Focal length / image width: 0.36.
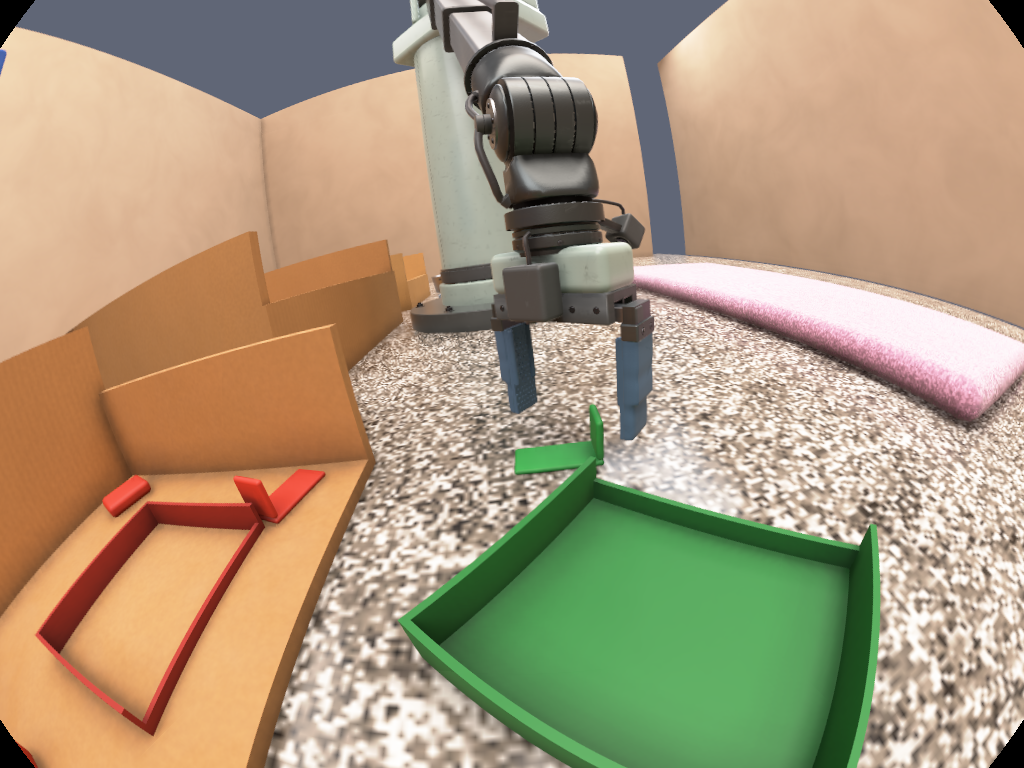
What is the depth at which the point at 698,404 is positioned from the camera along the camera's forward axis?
34.1 centimetres

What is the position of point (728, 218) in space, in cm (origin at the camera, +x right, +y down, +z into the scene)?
(158.9, -121.5, 219.7)

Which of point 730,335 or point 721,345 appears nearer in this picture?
point 721,345

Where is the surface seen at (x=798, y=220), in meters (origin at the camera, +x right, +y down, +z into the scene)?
(1.643, -0.937, 1.520)

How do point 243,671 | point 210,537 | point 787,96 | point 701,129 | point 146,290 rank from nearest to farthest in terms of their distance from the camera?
point 243,671, point 210,537, point 146,290, point 787,96, point 701,129

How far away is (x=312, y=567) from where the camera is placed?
183mm

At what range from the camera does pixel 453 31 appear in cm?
33.0

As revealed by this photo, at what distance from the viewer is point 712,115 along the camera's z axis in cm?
193.1

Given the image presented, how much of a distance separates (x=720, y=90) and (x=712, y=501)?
294.5 cm

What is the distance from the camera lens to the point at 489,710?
0.105 meters

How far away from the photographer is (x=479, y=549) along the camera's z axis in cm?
20.9

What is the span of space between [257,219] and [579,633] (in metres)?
3.399

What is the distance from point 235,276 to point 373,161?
2.766 m

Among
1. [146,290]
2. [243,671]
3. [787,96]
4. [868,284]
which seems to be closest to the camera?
[243,671]

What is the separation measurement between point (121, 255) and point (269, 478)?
203.7cm

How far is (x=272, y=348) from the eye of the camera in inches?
10.38

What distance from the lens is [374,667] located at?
0.132m

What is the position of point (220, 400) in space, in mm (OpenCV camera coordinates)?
(-278, 16, 275)

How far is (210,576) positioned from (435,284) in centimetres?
178.0

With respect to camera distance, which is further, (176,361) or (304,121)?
(304,121)

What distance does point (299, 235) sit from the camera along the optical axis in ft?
8.522

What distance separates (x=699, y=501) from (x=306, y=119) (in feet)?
11.847

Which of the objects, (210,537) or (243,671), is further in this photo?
(210,537)
